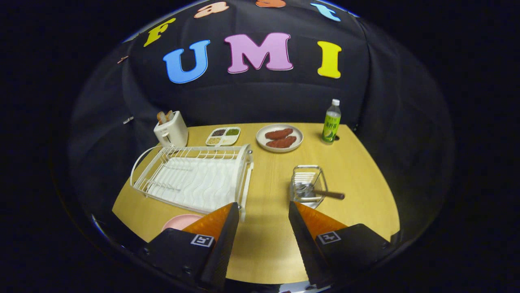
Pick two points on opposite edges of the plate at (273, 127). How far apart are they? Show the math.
Actual size: about 20.2 cm
Edges: (256, 138), (302, 138)
Size in the image = 302 - 256 = 46 px
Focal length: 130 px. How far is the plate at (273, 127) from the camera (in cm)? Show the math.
Distance = focal length * actual size / size in the image = 130 * 20.2 / 46 = 57.1 cm
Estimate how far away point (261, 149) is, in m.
0.530
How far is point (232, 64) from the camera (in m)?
0.545
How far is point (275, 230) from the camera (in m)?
0.268
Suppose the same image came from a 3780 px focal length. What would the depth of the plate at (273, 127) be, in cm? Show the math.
Distance = focal length * actual size / size in the image = 3780 * 20.2 / 46 = 1659.9 cm
